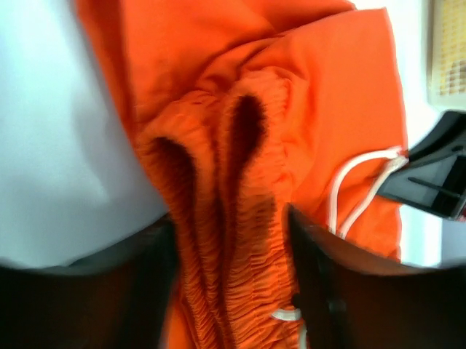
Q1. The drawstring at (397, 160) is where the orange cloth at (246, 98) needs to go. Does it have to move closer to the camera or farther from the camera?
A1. farther

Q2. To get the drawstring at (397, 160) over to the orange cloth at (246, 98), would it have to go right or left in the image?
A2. left

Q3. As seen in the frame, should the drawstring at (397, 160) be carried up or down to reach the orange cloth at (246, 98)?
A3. up

